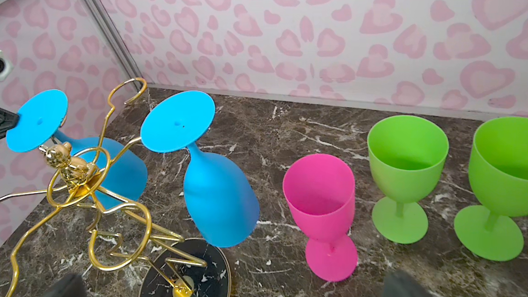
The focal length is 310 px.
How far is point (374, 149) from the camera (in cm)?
39.6
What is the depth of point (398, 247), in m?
0.44
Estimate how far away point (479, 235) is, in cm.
41.8
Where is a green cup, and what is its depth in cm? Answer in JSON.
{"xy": [406, 141], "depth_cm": 40.3}
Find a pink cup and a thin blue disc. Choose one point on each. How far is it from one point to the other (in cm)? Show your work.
Pink cup: pixel (318, 179), depth ≈ 40.1 cm
Thin blue disc: pixel (177, 122), depth ≈ 29.9 cm
Gap across the image ≈ 18.1 cm
Depth gap = 40.1 − 29.9 = 10.2 cm
Distance = √(gap across the image² + depth gap²) = √(18.1² + 10.2²) = 20.8 cm
